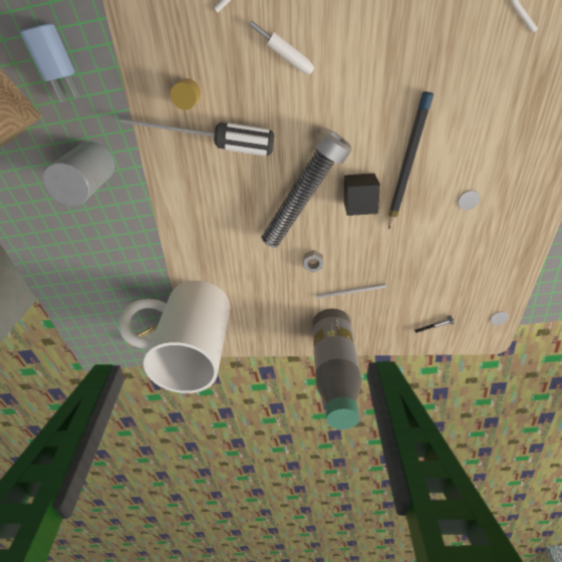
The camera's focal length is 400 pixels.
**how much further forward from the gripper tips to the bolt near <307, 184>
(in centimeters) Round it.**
about 26 centimeters

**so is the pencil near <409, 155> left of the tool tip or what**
no

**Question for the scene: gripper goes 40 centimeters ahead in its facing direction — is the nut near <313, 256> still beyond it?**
no

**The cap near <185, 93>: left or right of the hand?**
left

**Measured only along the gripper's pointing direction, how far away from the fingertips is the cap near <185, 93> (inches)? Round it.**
about 11 inches

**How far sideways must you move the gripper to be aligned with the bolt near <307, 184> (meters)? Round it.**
0.03 meters right

